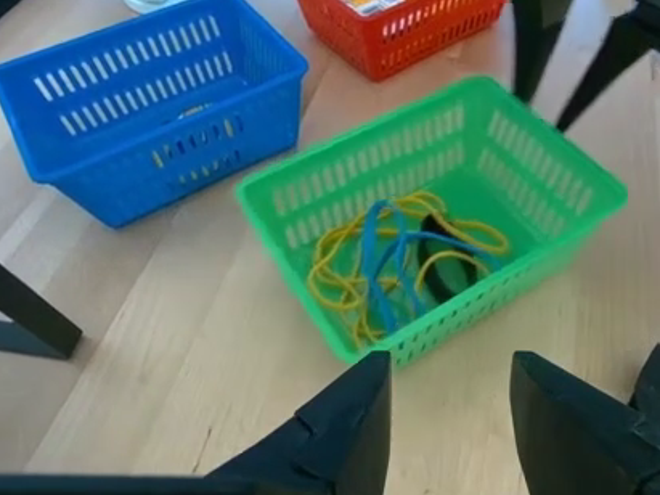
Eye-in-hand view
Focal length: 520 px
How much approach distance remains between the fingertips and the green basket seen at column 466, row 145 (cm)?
about 21.6 cm
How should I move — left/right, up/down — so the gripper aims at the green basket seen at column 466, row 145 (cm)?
2.7 cm right, 2.8 cm up
